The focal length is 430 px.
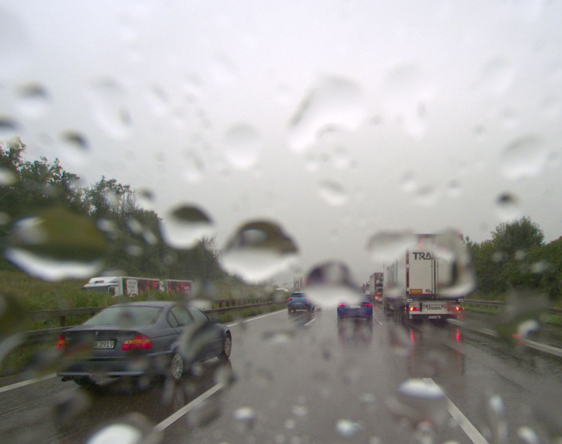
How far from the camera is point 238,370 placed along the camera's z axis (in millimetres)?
8507

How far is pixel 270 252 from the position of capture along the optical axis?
65011mm

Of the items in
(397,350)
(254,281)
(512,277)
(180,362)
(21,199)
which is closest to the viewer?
(180,362)

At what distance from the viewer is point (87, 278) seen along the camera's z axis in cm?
6811

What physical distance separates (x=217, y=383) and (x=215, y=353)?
7.31 feet

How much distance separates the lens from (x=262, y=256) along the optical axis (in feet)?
213

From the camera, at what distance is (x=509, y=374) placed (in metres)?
6.76

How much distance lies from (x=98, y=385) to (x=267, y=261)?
58.4m

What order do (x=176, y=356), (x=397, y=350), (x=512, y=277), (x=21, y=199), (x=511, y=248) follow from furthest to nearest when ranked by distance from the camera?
(x=21, y=199), (x=511, y=248), (x=512, y=277), (x=397, y=350), (x=176, y=356)

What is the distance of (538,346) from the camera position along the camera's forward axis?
10046mm

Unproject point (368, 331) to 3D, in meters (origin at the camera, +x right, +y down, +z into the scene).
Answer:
(4.20, 5.07, 19.57)

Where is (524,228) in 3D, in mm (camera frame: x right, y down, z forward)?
(20049, 444, 33128)

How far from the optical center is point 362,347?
19428 millimetres

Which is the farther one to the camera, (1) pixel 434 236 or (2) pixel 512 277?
(2) pixel 512 277

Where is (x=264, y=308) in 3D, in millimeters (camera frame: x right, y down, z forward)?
(-1019, 6459, 32329)

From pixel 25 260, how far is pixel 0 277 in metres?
20.2

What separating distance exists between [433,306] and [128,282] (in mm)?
30180

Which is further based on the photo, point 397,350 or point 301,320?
point 301,320

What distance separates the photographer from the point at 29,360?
9.73m

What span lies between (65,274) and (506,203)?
67.1 m

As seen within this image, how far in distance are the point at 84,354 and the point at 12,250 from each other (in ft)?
235

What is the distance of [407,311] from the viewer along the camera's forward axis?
1839 cm

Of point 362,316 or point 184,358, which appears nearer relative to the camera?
point 184,358
